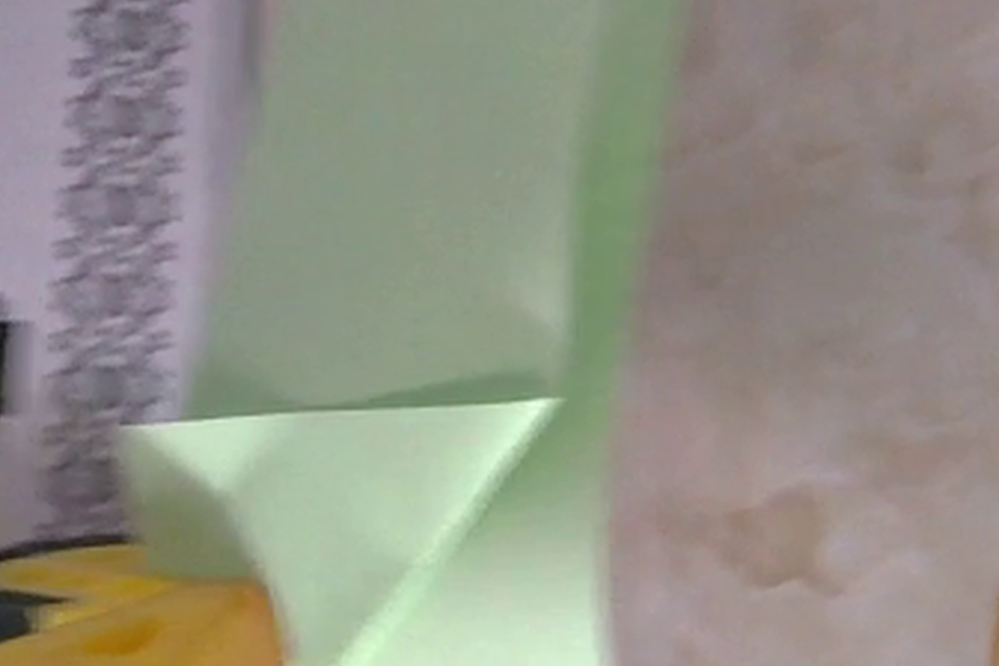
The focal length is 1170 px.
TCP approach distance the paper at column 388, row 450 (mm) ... 99
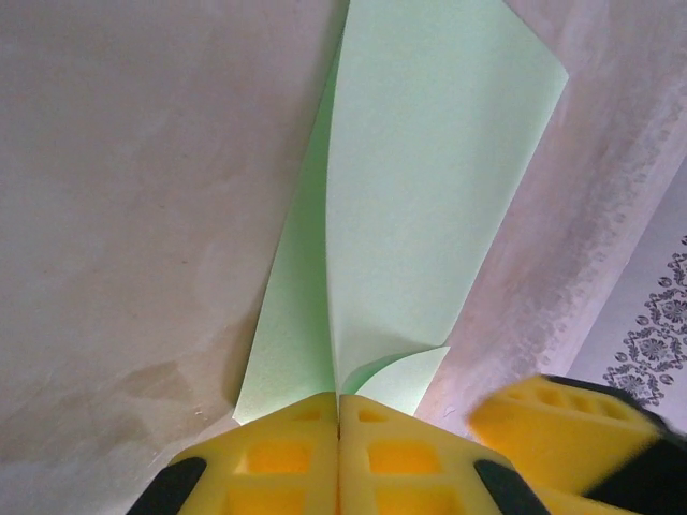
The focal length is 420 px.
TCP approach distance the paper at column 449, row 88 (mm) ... 35
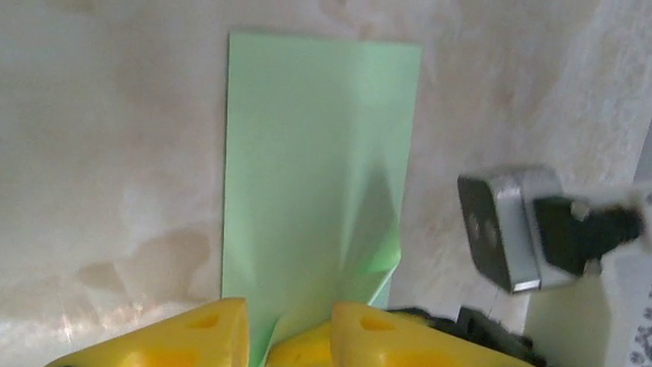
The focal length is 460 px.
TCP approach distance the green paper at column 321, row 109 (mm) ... 87
